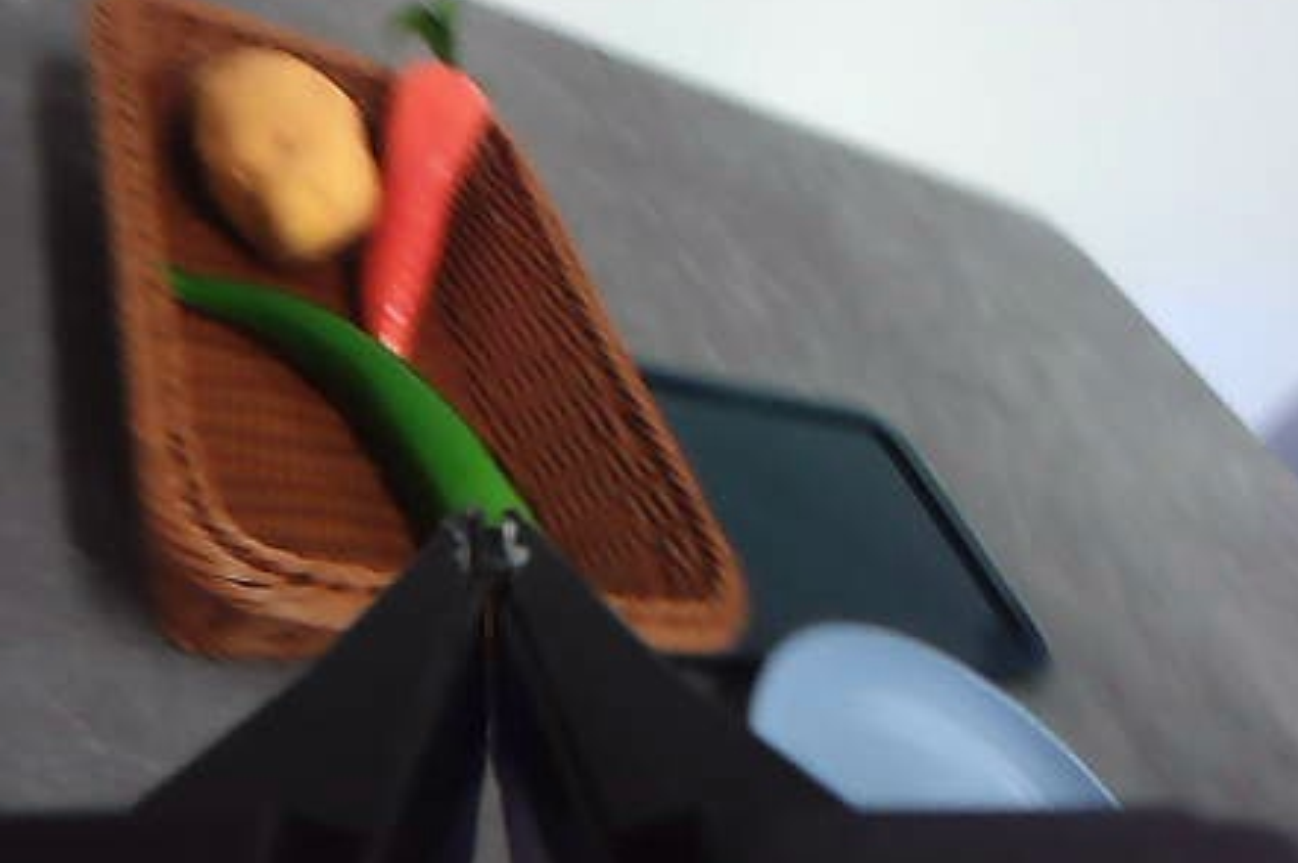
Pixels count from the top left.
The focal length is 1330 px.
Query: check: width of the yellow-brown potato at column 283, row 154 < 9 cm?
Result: yes
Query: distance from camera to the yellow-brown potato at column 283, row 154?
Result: 47.3 cm
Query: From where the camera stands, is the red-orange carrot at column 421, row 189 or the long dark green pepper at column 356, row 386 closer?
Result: the long dark green pepper
